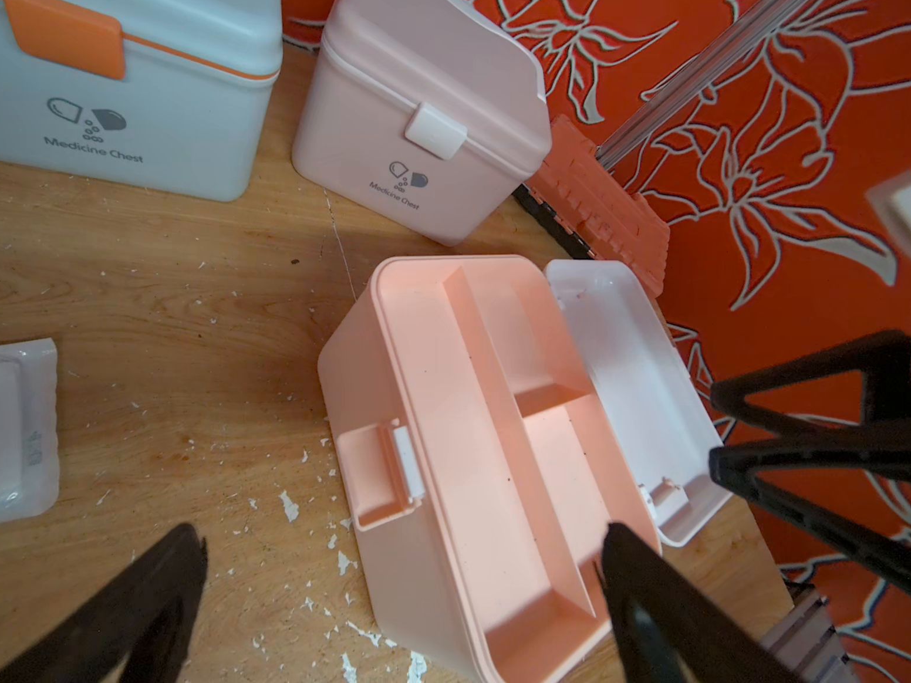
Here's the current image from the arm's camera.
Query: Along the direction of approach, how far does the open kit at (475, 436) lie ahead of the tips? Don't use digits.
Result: five inches
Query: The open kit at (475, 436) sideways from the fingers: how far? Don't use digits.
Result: two inches to the right
